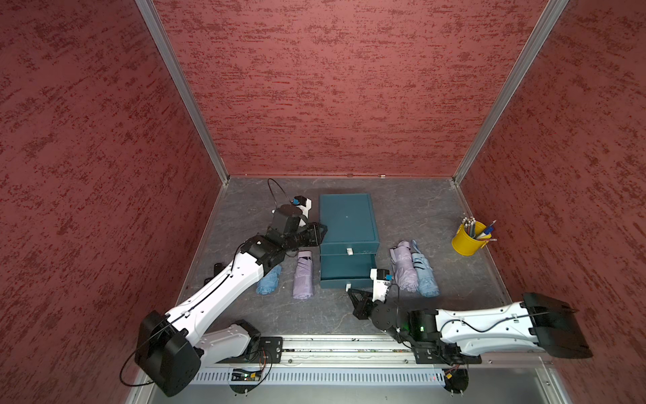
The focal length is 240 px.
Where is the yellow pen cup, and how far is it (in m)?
(465, 244), 0.921 m
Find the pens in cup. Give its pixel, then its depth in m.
(470, 223), 0.855 m
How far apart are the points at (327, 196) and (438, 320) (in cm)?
49.1
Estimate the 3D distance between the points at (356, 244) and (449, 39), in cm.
72.5
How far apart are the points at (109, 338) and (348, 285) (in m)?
0.644
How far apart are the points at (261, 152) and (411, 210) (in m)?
0.755
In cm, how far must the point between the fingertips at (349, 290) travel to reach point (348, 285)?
1.6
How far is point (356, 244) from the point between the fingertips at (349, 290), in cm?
14.3
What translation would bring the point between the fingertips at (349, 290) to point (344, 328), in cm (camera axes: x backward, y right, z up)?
-4.3, -1.4, -14.1
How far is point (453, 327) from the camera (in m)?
0.531
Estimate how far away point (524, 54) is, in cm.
80.9
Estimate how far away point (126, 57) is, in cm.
66.5
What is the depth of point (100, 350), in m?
0.595
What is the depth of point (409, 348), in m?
0.577
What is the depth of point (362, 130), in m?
1.057
